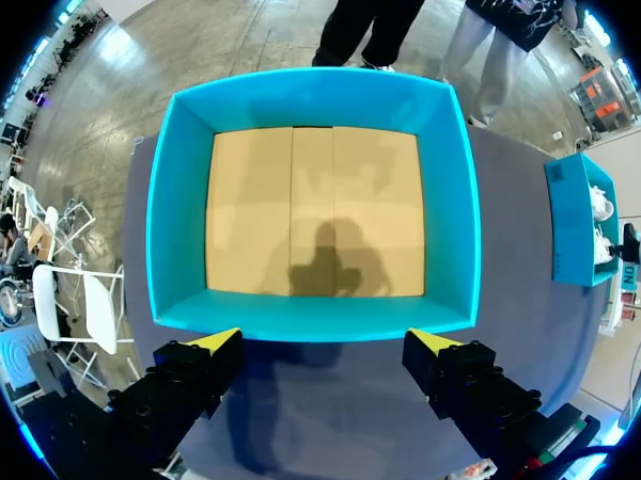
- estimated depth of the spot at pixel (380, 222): 13 inches.
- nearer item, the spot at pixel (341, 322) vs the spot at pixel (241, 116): The spot at pixel (341, 322).
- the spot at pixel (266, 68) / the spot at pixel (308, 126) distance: 52 inches.
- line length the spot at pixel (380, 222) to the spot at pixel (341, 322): 7 inches.
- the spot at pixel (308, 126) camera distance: 13 inches.
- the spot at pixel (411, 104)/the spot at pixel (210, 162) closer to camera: The spot at pixel (411, 104).
